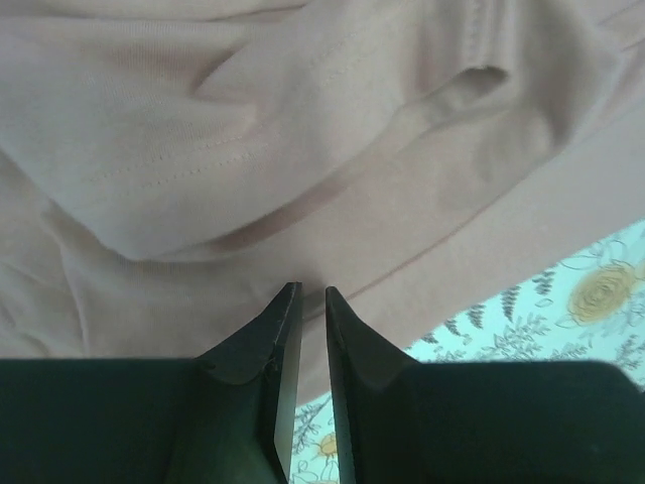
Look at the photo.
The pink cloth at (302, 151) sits 4.5 inches from the camera.
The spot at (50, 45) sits 4.2 inches from the camera.
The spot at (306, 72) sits 4.3 inches from the camera.
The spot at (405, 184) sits 5.9 inches from the camera.
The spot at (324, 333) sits 6.6 inches from the camera.
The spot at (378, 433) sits 1.9 inches from the camera.
